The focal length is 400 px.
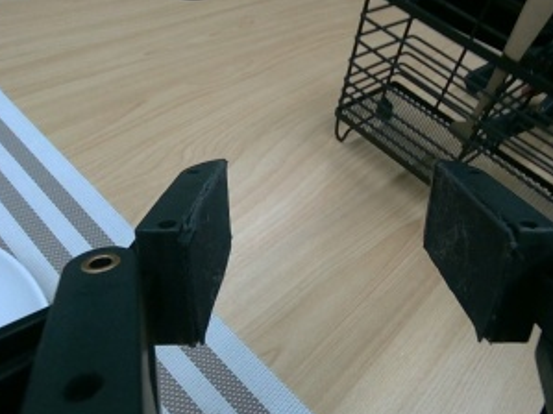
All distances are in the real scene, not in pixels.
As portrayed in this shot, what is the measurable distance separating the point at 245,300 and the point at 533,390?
0.172 m

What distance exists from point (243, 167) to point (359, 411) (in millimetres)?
184

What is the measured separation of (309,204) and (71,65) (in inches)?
9.97

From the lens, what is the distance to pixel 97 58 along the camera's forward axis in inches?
14.96

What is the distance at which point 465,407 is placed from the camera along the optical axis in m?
0.207

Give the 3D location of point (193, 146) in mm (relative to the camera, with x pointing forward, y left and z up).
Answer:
(316, 64, 47)

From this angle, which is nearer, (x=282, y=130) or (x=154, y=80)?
(x=282, y=130)

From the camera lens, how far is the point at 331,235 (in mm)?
273

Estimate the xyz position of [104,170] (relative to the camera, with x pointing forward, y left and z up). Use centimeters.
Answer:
(29.0, 12.0, 2.5)

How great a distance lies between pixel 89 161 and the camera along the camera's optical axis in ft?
0.967

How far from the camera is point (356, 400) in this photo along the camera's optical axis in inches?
8.10

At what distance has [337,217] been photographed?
0.934 feet

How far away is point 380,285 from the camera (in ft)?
0.827

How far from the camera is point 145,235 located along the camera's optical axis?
0.250ft

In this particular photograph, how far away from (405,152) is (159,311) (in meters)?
0.280

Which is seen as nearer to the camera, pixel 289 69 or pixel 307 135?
pixel 307 135

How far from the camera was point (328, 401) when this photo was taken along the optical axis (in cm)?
20.4

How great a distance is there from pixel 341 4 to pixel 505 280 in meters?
0.536

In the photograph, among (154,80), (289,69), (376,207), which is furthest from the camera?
(289,69)

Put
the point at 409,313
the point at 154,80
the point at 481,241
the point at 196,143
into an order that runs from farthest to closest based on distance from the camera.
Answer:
the point at 154,80 > the point at 196,143 > the point at 409,313 > the point at 481,241

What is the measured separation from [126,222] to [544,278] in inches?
9.45

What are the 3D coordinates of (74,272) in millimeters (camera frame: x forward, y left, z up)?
(72, 35, -11)

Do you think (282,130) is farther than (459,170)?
Yes
